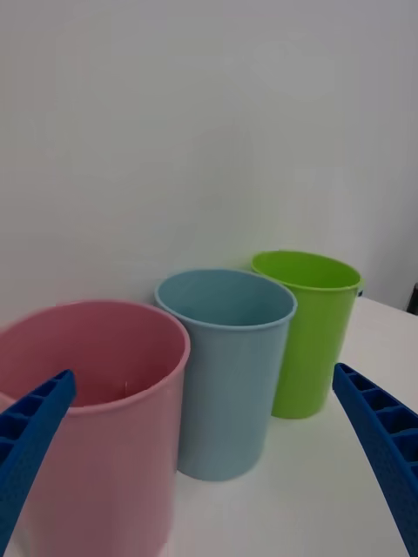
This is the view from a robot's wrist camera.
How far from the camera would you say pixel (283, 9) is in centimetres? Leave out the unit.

44.1

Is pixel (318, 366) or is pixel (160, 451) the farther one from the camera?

pixel (318, 366)

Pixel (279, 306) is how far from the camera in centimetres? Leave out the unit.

42.9

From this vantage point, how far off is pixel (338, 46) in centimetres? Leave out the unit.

54.5

